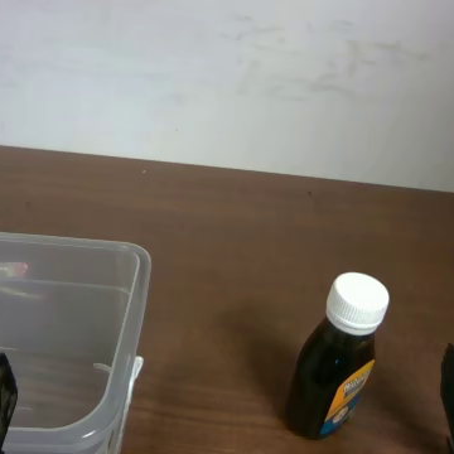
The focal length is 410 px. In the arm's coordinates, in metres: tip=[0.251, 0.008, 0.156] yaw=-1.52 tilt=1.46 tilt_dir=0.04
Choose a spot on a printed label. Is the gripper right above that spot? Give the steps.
Printed label: pixel (347, 395)
Going straight down, the gripper lands: below the image
Gap right in the image ≈ 0.092 m
Gap up in the image ≈ 0.092 m
Image right, in the arm's axes = (cos(yaw), sin(yaw)) = (cos(-1.52), sin(-1.52)) = (0.051, -0.999)
Image up, in the arm's axes = (-sin(yaw), cos(yaw)) = (0.999, 0.051)
Move = gap right × image right + gap up × image up = 0.092 × (0.051, -0.999) + 0.092 × (0.999, 0.051) = (0.097, -0.087) m
Goal = tip + move = (0.251, 0.008) + (0.097, -0.087) = (0.348, -0.079) m
Length of the move = √(0.097² + (-0.087)²) = 0.130 m
Lined up (within 0.02 m)? 0.130 ≥ 0.02, so no
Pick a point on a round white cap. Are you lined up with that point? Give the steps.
Round white cap: pixel (358, 294)
Going straight down, the gripper lands: below the image
Gap right in the image ≈ 0.082 m
Gap up in the image ≈ 0.101 m
Image right, in the arm's axes = (cos(yaw), sin(yaw)) = (cos(-1.52), sin(-1.52)) = (0.051, -0.999)
Image up, in the arm's axes = (-sin(yaw), cos(yaw)) = (0.999, 0.051)
Move = gap right × image right + gap up × image up = 0.082 × (0.051, -0.999) + 0.101 × (0.999, 0.051) = (0.105, -0.077) m
Goal = tip + move = (0.251, 0.008) + (0.105, -0.077) = (0.356, -0.069) m
Length of the move = √(0.105² + (-0.077)²) = 0.130 m
Lined up (within 0.02 m)? 0.130 ≥ 0.02, so no
